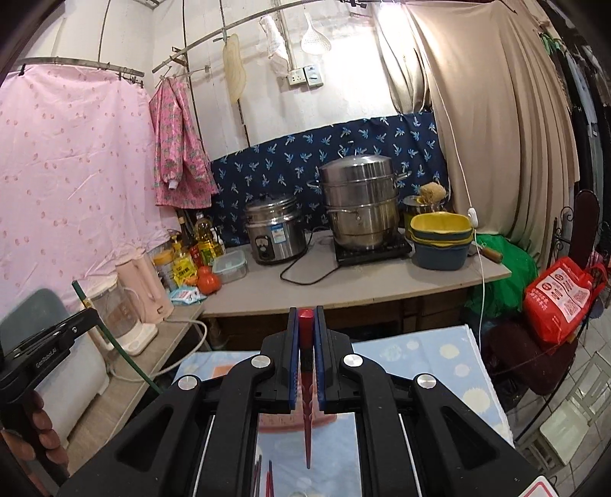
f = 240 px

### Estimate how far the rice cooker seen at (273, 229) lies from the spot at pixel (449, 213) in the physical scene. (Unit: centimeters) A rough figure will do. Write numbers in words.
sixty-eight centimetres

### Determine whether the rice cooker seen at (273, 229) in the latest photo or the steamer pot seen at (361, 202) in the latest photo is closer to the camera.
the steamer pot

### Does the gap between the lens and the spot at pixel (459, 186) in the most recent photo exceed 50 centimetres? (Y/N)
Y

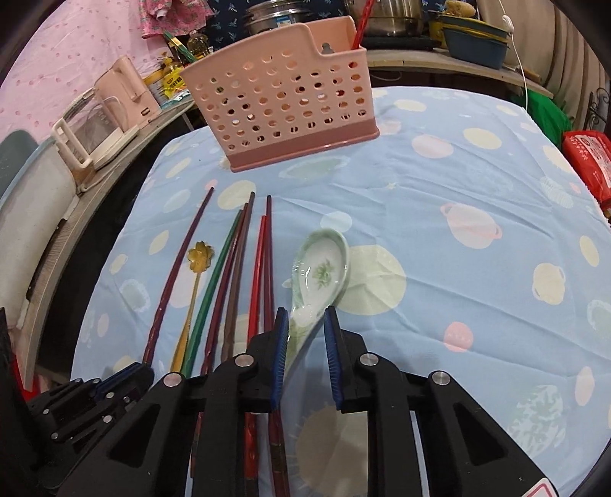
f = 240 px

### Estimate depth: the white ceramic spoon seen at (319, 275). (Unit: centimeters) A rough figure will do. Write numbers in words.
fifteen centimetres

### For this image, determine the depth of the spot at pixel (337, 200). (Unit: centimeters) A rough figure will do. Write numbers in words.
nineteen centimetres

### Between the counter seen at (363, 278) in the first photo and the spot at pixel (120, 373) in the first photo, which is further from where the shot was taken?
the counter seen at (363, 278) in the first photo

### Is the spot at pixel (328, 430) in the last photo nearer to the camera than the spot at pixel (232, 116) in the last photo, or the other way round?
the spot at pixel (328, 430) in the last photo

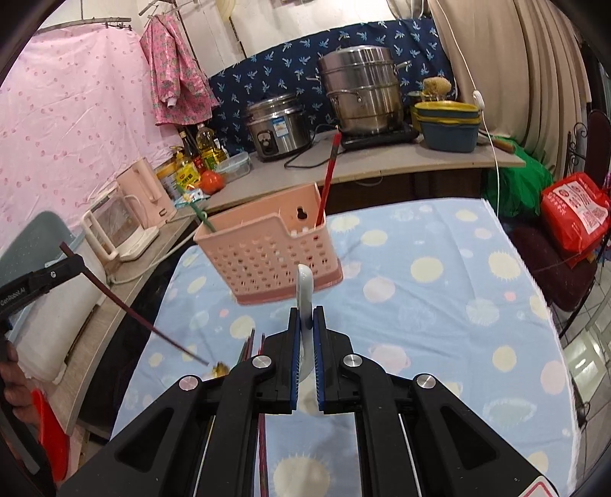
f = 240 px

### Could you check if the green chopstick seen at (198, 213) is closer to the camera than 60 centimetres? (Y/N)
Y

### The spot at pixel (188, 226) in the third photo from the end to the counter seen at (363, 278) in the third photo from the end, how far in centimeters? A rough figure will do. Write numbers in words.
eighty-nine centimetres

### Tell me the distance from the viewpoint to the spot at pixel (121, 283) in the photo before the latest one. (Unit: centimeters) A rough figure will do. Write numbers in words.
twenty-two centimetres

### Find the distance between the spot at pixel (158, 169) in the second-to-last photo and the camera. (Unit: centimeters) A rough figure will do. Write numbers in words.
thirty-eight centimetres

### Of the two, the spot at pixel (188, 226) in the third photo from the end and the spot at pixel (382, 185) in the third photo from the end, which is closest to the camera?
the spot at pixel (382, 185) in the third photo from the end

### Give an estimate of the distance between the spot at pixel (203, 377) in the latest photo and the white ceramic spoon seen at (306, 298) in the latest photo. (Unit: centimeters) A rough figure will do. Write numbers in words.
twenty-nine centimetres

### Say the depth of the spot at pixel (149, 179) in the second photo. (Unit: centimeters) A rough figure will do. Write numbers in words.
thirty-seven centimetres

